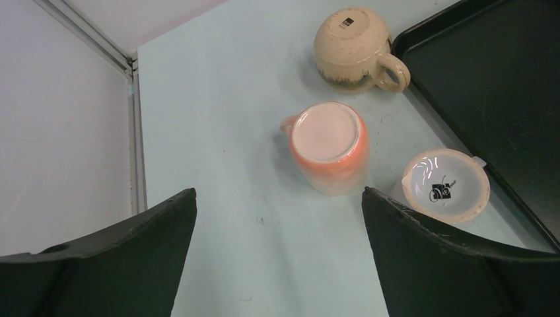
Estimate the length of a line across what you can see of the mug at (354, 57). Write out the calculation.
True span ≈ 9.2 cm
Endpoints: (320, 74), (390, 41)
Span in pixels = √((390 - 320)² + (74 - 41)²) = 77 px
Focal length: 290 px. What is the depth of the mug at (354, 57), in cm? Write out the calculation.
Depth = focal length × true span / span in pixels = 290 × 9.2 / 77 = 34.6 cm
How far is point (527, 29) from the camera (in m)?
0.365
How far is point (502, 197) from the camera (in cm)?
30.1
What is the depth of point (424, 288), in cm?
8.5
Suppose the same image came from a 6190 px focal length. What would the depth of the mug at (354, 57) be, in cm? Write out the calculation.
Depth = focal length × true span / span in pixels = 6190 × 9.2 / 77 = 739.6 cm
